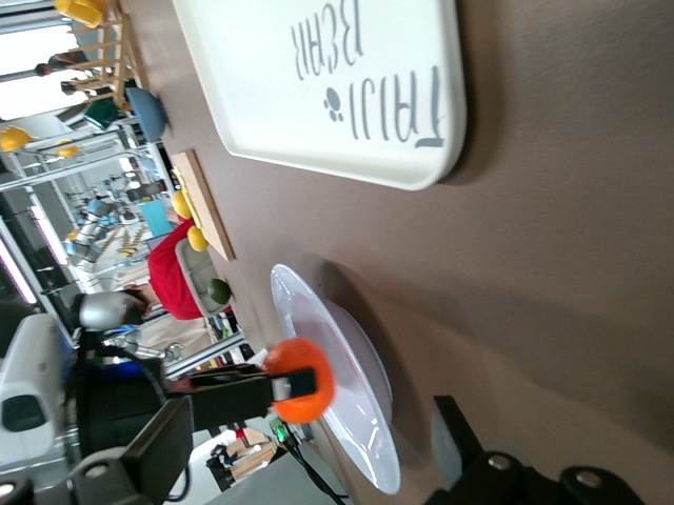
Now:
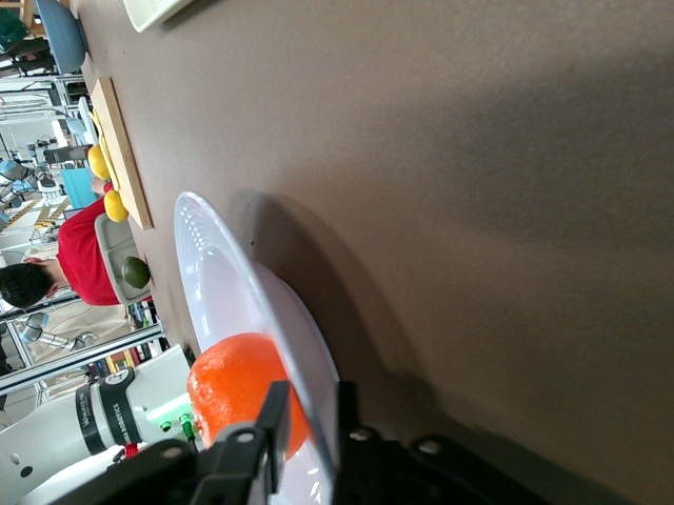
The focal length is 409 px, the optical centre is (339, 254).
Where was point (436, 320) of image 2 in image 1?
[414, 333]
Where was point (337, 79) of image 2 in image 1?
[356, 221]
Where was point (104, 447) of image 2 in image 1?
[219, 432]
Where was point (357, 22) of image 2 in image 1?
[361, 203]
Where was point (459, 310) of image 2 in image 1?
[421, 329]
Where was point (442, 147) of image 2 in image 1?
[401, 263]
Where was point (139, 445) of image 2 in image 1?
[244, 430]
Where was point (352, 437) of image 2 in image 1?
on the gripper
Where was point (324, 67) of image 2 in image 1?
[349, 213]
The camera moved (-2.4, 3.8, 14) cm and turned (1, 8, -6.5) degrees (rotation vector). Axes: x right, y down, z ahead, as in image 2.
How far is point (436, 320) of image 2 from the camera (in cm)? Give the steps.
In image 1: (414, 333)
Lens distortion: small
With the camera's turn undone = (414, 333) rotated by (-1, -8, 6.5) degrees = (347, 344)
Disparity in x = 347 - 436 = -89 px
Pixels from centre = 347 - 339 = 8 px
Depth = (focal length * move right - pixels from centre * move ahead) / disparity = (409 * (-2.4) - 8 * 14) / (-89) = (-981.6 - 112) / (-89) = -1093.6 / (-89) = 12.3 cm
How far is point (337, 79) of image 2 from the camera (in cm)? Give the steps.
In image 1: (356, 221)
Lens distortion: small
With the camera's turn undone = (356, 221) rotated by (-1, -8, 6.5) degrees = (302, 227)
Disparity in y = 227 - 79 = 148 px
Pixels from centre = 227 - 254 = -27 px
Depth = (focal length * move down - pixels from centre * move ahead) / disparity = (409 * 3.8 - (-27) * 14) / 148 = (1554.2 - (-378)) / 148 = 1932.2 / 148 = 13.1 cm
